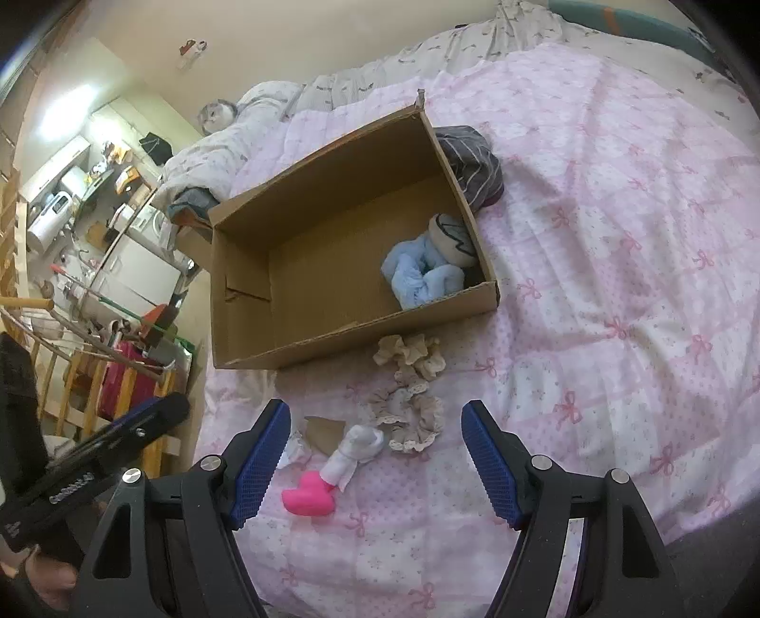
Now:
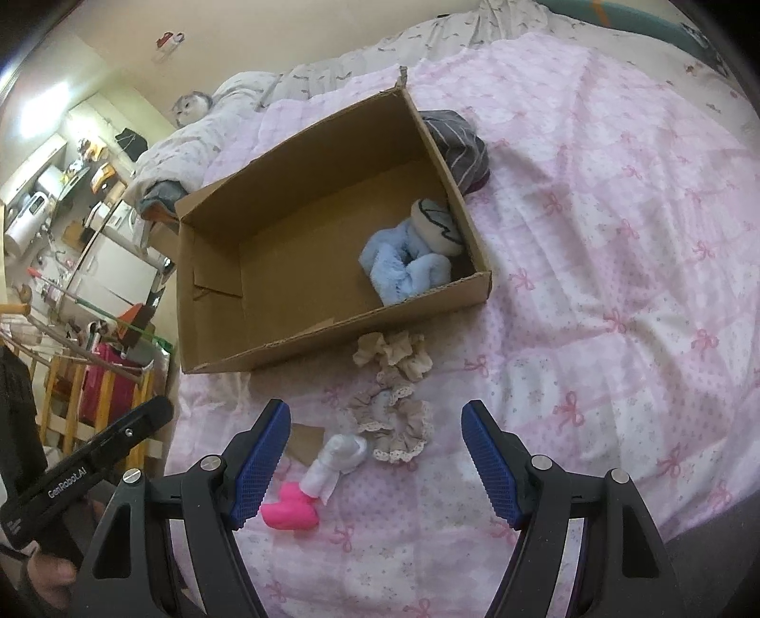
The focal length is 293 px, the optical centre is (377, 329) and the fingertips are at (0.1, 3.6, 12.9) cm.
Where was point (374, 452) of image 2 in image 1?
[390, 443]
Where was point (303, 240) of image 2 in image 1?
[329, 249]
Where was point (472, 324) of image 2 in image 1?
[483, 329]
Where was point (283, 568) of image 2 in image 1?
[299, 552]
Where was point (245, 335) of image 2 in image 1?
[273, 336]
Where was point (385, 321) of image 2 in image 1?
[403, 325]
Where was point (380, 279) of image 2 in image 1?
[399, 287]
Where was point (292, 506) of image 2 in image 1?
[311, 493]
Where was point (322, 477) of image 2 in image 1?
[341, 466]
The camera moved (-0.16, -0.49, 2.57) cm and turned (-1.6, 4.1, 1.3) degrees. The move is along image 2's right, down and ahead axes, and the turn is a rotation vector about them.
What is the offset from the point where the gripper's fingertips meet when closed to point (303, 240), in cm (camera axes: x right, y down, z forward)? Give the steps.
In image 1: (329, 249)
Lens distortion: small
With the camera's turn undone = (329, 249) rotated by (1.6, -4.1, -1.3) degrees = (305, 240)
Disparity in x = 305 - 303 = 2 px, too small to triangulate
Depth ~ 32.5 cm
Right of the camera ~ -8.7 cm
Down from the camera ~ -10.5 cm
Offset = (right, down, depth) - fingertips = (-8.7, -10.5, 32.5) - (0.1, 3.6, 12.9) = (-8.8, -14.1, 19.6) cm
Between the fingers? no
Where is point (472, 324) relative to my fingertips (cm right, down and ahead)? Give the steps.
In image 1: (483, 329)
Lens distortion: too large to triangulate
Depth ~ 24.5 cm
Right of the camera ~ 8.2 cm
Down from the camera ~ -0.5 cm
Offset = (right, down, depth) - fingertips = (8.2, -0.5, 24.5) - (0.1, 3.6, 12.9) = (8.1, -4.1, 11.6) cm
Between the fingers? no
